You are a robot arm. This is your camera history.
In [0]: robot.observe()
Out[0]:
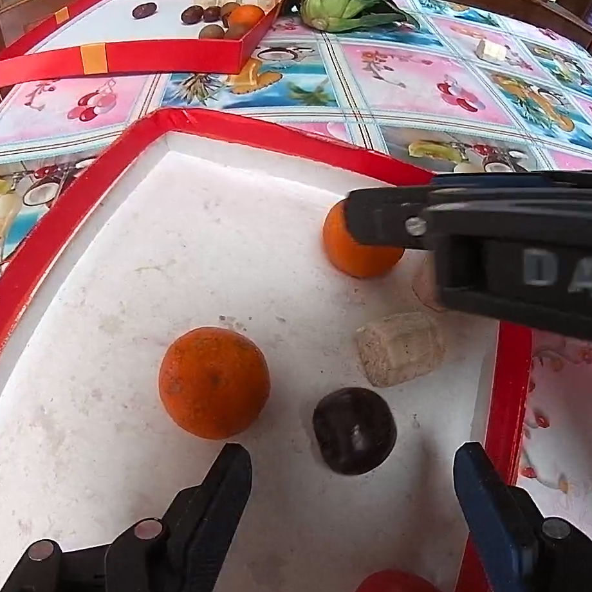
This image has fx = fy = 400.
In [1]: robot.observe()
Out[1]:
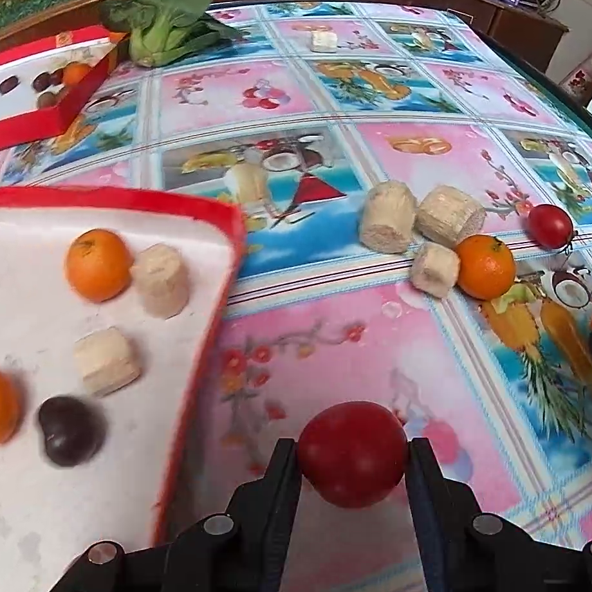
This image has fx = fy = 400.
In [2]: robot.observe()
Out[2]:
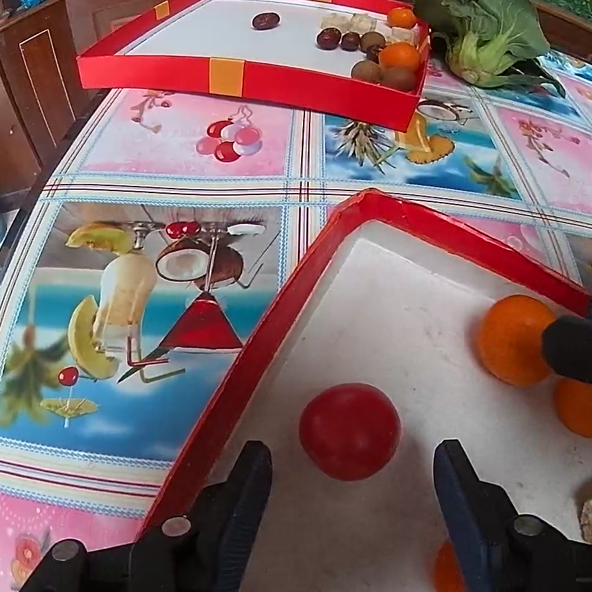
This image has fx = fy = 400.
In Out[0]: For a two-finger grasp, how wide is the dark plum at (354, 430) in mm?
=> 26 mm
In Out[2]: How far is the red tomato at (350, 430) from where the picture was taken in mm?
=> 117 mm
